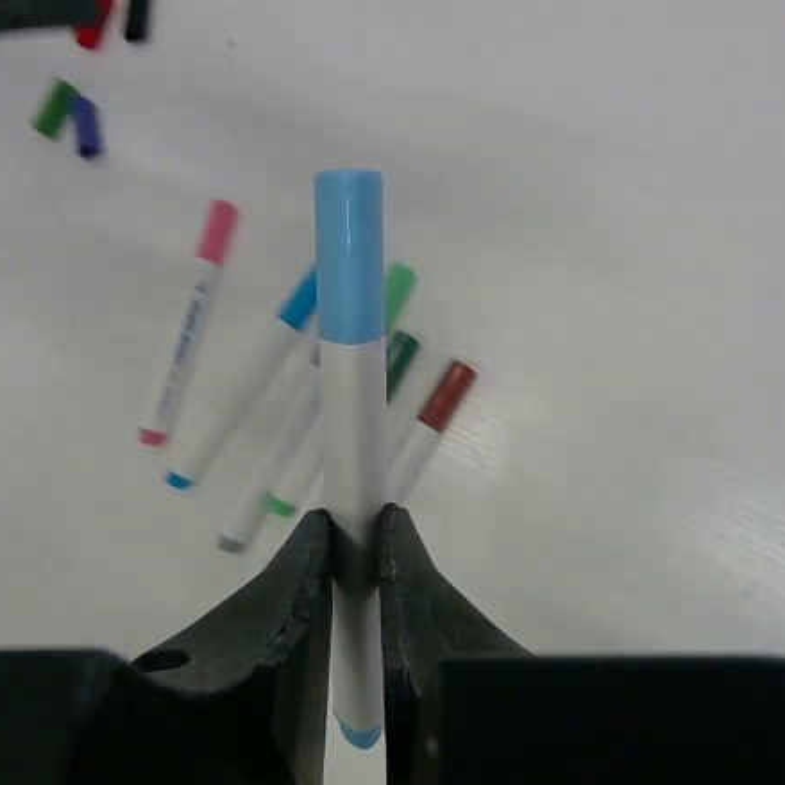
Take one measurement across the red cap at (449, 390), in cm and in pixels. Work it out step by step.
Actual span: about 2.9 cm
Edges: (429, 425), (465, 366)
Span in the image = sqrt((465 - 429)^2 + (425 - 366)^2) = 69 px
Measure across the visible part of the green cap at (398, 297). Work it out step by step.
Actual span: about 2.5 cm
Edges: (395, 321), (403, 265)
Span in the image = sqrt((403 - 395)^2 + (321 - 265)^2) = 57 px
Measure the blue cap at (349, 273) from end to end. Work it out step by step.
Actual span: about 2.8 cm
Edges: (347, 170), (351, 343)
Span in the image = sqrt((351 - 347)^2 + (343 - 170)^2) = 173 px
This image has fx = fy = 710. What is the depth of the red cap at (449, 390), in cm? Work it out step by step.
Distance from the camera = focal length * actual span / span in the image = 710 * 2.9 / 69 = 29.8 cm
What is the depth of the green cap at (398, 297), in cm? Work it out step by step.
Distance from the camera = focal length * actual span / span in the image = 710 * 2.5 / 57 = 31.1 cm
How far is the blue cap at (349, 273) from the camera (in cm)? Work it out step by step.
Distance from the camera = focal length * actual span / span in the image = 710 * 2.8 / 173 = 11.5 cm
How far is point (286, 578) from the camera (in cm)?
10.3
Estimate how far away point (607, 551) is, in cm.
27.6
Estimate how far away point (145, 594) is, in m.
0.326
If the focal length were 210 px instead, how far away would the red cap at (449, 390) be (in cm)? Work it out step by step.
Distance from the camera = focal length * actual span / span in the image = 210 * 2.9 / 69 = 8.8 cm
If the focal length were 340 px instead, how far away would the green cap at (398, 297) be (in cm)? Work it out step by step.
Distance from the camera = focal length * actual span / span in the image = 340 * 2.5 / 57 = 14.9 cm
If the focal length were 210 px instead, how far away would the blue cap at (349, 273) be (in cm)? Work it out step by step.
Distance from the camera = focal length * actual span / span in the image = 210 * 2.8 / 173 = 3.4 cm
